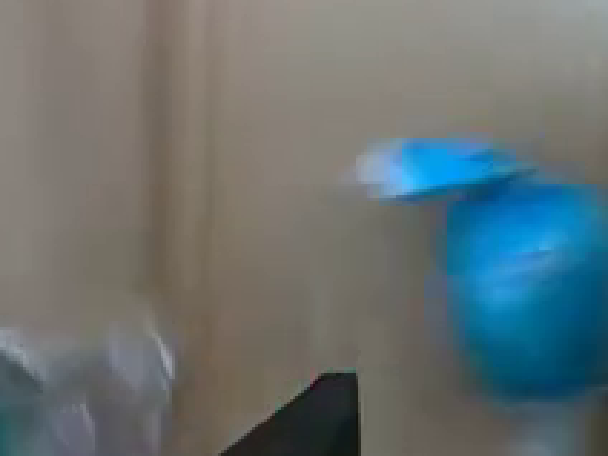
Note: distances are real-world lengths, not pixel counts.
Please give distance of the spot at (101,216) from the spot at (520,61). 56 millimeters
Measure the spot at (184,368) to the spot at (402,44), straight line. 49 millimeters
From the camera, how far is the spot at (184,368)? 121 millimeters
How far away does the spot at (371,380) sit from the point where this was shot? 116 millimeters
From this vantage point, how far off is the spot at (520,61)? 108 millimeters
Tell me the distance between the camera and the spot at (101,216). 121 millimeters
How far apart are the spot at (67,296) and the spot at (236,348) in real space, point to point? 23 millimeters
